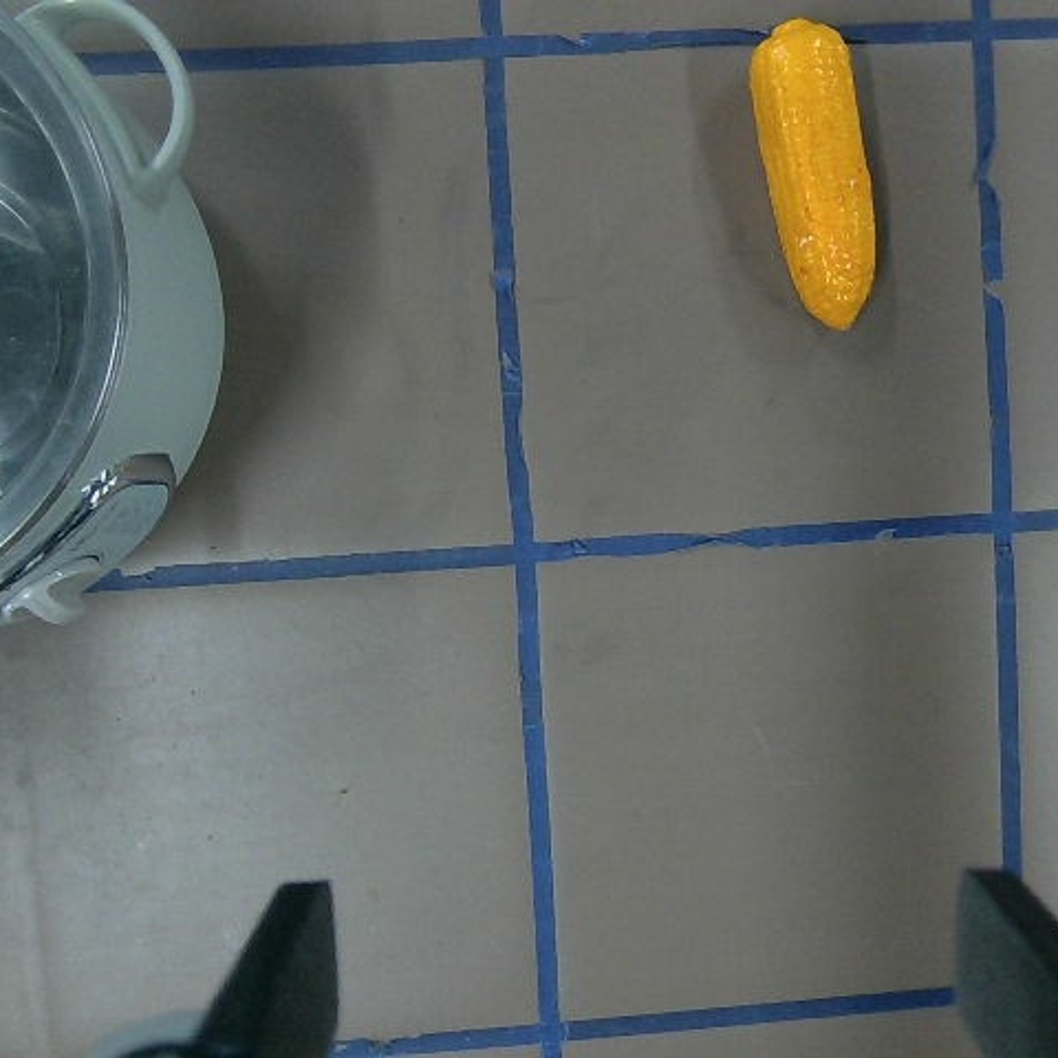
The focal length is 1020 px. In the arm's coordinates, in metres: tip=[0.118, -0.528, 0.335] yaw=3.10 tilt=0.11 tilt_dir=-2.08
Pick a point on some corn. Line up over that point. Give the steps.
Corn: pixel (814, 170)
Where the gripper would land: (556, 655)
Gap right in the picture ≈ 0.115 m
Gap up in the picture ≈ 0.217 m
Picture right, in the arm's axes = (cos(yaw), sin(yaw)) = (cos(3.10), sin(3.10)) = (-0.999, 0.042)
Picture up, in the arm's axes = (-sin(yaw), cos(yaw)) = (-0.042, -0.999)
Move = gap right * picture right + gap up * picture up = 0.115 * (-0.999, 0.042) + 0.217 * (-0.042, -0.999) = (-0.124, -0.212) m
Goal = tip + move = (0.118, -0.528) + (-0.124, -0.212) = (-0.006, -0.740) m
Distance to move = sqrt((-0.124)^2 + (-0.212)^2) = 0.246 m
Lined up before moving (within 0.02 m)? 0.246 >= 0.02, so no
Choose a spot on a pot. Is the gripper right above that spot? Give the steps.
Pot: pixel (164, 329)
Where the gripper would land: (556, 655)
Gap right in the picture ≈ -0.146 m
Gap up in the picture ≈ 0.135 m
Picture right, in the arm's axes = (cos(yaw), sin(yaw)) = (cos(3.10), sin(3.10)) = (-0.999, 0.042)
Picture up, in the arm's axes = (-sin(yaw), cos(yaw)) = (-0.042, -0.999)
Move = gap right * picture right + gap up * picture up = -0.146 * (-0.999, 0.042) + 0.135 * (-0.042, -0.999) = (0.140, -0.141) m
Goal = tip + move = (0.118, -0.528) + (0.140, -0.141) = (0.258, -0.669) m
Distance to move = sqrt(0.140^2 + (-0.141)^2) = 0.199 m
Lined up (within 0.02 m)? 0.199 >= 0.02, so no
